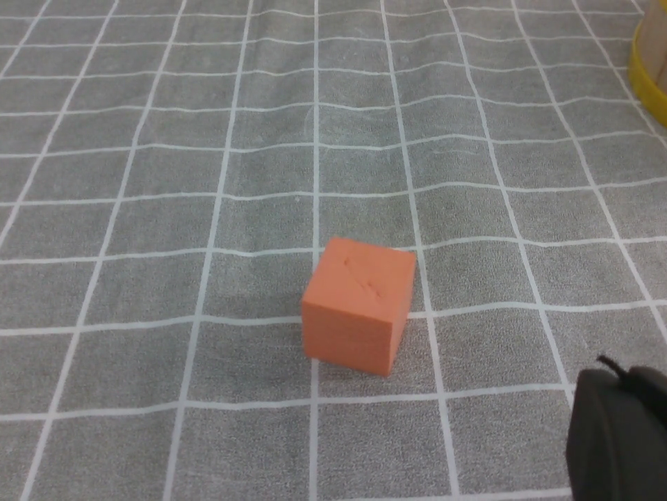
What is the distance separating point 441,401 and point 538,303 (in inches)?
2.62

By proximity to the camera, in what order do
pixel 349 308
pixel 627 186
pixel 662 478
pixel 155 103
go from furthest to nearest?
1. pixel 155 103
2. pixel 627 186
3. pixel 349 308
4. pixel 662 478

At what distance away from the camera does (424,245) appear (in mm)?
285

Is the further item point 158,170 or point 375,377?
point 158,170

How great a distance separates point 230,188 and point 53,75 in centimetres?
15.9

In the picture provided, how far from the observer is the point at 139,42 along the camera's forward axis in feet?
1.39

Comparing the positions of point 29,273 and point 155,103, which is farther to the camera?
point 155,103

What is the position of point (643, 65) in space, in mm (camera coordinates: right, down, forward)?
(189, -113, 375)

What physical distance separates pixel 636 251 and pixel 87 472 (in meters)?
0.24

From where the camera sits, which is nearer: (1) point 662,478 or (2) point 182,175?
(1) point 662,478

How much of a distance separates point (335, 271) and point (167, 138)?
16.3cm

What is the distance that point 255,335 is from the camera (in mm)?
251

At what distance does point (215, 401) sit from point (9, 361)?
81 mm

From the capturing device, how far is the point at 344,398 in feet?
0.75

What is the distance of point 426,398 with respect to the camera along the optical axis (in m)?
0.23

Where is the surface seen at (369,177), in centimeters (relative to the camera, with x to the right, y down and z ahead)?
(1.9, -3.8, 32.3)

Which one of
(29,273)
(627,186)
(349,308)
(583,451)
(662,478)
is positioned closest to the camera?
(662,478)

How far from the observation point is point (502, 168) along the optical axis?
32.7 cm

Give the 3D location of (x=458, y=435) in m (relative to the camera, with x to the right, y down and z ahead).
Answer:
(0.044, 0.065, 0.219)

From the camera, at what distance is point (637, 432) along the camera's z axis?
91mm

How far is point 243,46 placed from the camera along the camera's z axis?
0.42m

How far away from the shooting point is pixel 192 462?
21.4cm

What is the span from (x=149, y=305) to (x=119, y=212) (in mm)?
62
